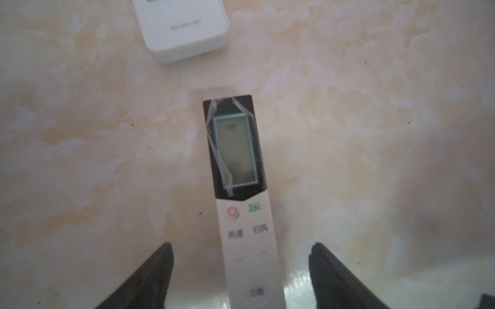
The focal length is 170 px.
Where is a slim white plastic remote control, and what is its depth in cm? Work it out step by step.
Location: (253, 272)
Opposite edges: (217, 208), (269, 201)
Span in the image = √((269 − 217)² + (208 − 201)²) = 52 px
Real span ≈ 2.8 cm
Distance = focal length × real span ÷ span in the image = 170 × 2.8 ÷ 52 = 9.2 cm
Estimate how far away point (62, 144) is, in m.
0.111
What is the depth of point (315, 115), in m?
0.127
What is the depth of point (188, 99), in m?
0.121
